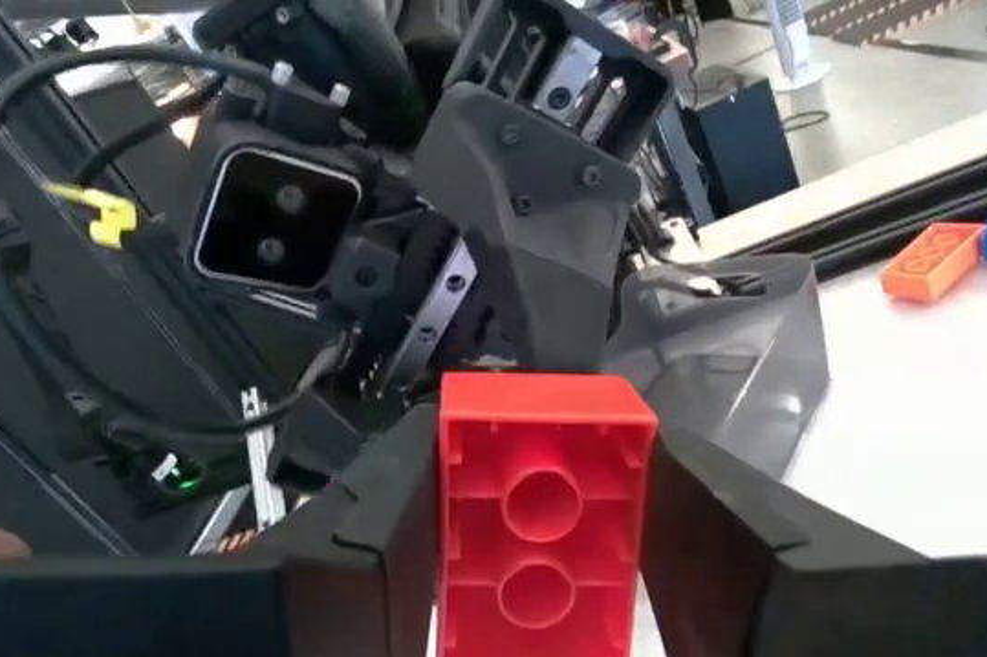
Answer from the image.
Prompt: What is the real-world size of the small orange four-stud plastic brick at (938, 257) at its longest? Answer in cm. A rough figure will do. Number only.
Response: 7

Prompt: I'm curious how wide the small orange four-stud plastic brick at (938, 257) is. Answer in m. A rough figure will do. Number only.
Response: 0.04

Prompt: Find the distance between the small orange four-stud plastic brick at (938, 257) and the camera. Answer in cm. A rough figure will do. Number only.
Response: 39

